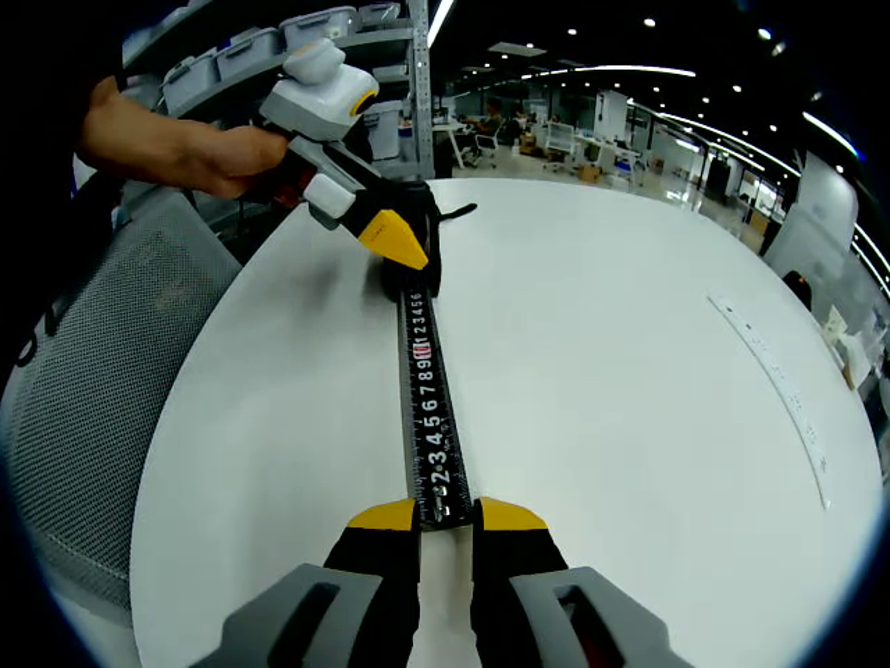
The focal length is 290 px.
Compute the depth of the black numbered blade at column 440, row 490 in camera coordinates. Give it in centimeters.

11 cm

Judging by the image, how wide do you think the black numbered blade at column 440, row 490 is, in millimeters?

24 mm

